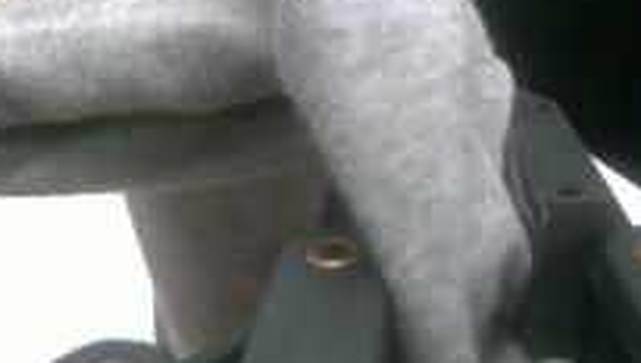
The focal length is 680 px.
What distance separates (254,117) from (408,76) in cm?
2.8

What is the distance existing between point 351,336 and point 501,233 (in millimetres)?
25

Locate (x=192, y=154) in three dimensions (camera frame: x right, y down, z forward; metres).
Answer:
(-0.018, -0.004, 0.099)

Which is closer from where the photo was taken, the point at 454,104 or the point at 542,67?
the point at 454,104

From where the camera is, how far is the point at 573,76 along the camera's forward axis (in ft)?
4.604

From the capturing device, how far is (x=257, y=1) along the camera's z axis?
8.7 centimetres

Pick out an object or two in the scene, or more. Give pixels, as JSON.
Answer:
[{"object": "sock", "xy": [248, 89]}]

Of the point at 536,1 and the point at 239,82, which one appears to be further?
the point at 536,1

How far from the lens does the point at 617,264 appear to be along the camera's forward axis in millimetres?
69

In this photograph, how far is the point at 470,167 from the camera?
78 mm

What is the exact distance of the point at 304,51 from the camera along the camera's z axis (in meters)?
0.076

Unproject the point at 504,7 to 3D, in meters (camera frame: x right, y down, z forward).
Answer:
(0.429, -0.402, 1.507)

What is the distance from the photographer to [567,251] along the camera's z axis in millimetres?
79

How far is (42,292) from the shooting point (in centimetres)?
42.8

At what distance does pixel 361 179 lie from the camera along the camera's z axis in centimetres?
7.4

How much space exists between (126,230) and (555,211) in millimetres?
436
